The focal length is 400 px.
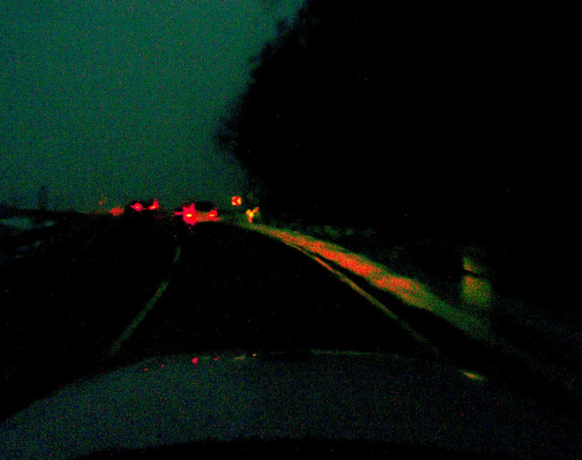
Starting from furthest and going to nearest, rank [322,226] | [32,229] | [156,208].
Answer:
[156,208], [322,226], [32,229]

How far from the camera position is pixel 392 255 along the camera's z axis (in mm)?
11790

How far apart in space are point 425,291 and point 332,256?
3.68 meters

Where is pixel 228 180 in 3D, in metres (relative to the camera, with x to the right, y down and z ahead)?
(-3.83, -2.99, 24.52)

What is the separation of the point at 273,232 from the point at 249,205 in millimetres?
5986

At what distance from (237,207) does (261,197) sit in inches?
63.1

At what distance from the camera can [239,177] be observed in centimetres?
2499

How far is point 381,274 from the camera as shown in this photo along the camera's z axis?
23.4 feet

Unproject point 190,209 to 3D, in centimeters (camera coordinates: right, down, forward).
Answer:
(-519, -106, 2051)

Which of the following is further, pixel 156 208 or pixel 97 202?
pixel 97 202

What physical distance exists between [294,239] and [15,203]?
180ft

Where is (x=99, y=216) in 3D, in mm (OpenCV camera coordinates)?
(-22029, -1467, 45410)

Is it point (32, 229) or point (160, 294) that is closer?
point (160, 294)

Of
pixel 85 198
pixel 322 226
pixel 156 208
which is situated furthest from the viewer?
pixel 85 198

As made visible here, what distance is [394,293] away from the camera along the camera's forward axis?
6.16 m

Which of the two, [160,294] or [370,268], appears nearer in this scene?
[160,294]

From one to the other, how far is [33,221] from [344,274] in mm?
10573

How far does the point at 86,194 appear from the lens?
4464 cm

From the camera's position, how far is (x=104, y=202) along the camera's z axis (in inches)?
1805

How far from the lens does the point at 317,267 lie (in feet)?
28.4

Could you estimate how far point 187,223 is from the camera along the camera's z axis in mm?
20290

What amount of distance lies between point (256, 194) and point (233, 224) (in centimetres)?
406

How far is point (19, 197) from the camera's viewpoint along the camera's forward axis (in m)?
53.3
